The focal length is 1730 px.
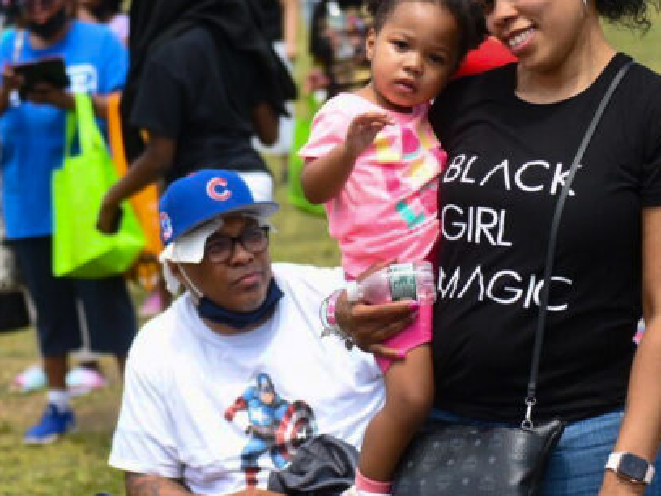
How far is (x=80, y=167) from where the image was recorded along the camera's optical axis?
6736 mm

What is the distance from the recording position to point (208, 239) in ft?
14.0

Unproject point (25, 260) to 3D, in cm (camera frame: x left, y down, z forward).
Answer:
(126, 5, 711)

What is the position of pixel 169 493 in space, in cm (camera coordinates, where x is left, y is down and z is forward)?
(37, 57, 401)

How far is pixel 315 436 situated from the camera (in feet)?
13.1

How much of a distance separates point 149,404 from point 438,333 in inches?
51.1

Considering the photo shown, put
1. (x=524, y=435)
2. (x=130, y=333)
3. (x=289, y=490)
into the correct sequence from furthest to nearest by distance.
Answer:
(x=130, y=333) > (x=289, y=490) > (x=524, y=435)

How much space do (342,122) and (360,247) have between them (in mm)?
240

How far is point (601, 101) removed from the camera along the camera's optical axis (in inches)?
113

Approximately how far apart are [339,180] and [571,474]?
68 centimetres

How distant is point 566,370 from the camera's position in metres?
2.92

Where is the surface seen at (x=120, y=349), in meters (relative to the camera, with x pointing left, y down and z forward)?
(0.85, 0.41, 7.03)

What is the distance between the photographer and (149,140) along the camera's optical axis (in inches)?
247

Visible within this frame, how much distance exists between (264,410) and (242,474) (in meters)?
0.16

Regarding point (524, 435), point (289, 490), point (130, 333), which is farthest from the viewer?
point (130, 333)

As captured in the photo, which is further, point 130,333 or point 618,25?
point 130,333

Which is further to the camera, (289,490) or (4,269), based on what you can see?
(4,269)

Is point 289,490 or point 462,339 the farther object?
point 289,490

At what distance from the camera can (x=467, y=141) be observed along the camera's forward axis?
3004 mm

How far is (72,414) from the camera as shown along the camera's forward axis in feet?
24.3

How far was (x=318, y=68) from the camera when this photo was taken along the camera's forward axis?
32.0 feet

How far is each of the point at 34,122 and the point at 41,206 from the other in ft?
1.14

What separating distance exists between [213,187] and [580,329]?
5.29 ft
